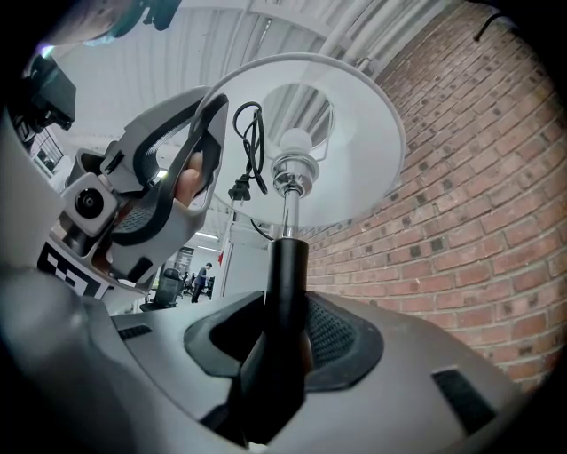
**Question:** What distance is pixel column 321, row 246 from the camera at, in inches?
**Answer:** 34.6 inches.

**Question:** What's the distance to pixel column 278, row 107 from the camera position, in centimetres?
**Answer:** 118.5 centimetres.

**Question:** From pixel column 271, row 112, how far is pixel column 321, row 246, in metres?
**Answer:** 1.522 metres.

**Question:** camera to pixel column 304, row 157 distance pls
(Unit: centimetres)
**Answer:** 11.4 centimetres.

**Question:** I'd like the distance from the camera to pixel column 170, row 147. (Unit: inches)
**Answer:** 61.9 inches.

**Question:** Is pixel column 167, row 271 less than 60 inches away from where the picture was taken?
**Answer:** Nope.

